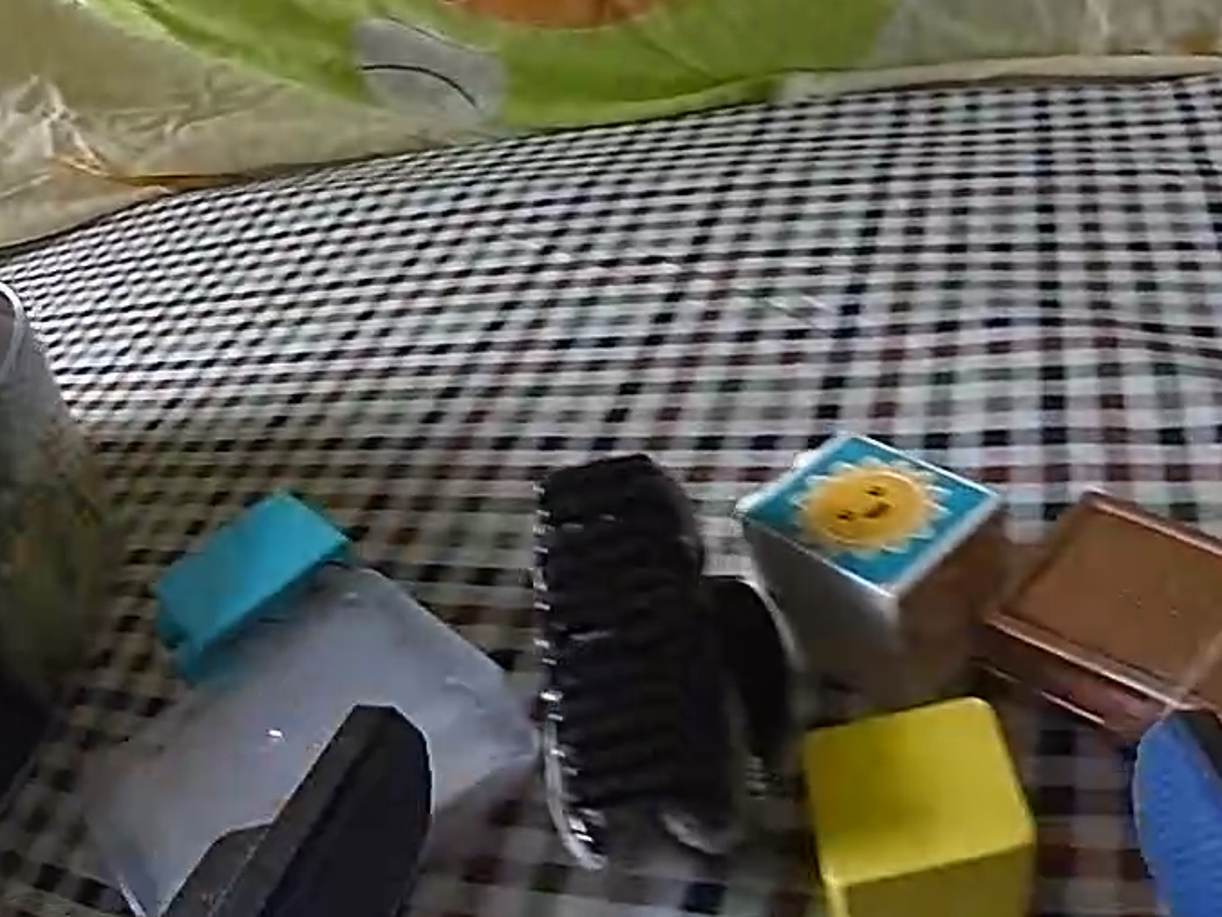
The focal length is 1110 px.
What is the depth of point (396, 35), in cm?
43.6
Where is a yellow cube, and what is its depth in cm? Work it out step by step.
Pixel: (921, 816)
Opposite edges: (817, 850), (1028, 806)
Size in pixels = sqrt((1028 - 817)**2 + (850 - 806)**2) = 216 px
Actual size ~ 3.0 cm
Distance from the camera = focal length * actual size / size in pixels = 1110 * 3.0 / 216 = 15.4 cm
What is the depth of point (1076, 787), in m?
0.174
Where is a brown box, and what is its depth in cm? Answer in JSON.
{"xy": [1130, 619], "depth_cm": 18.0}
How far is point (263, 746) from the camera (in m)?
0.173
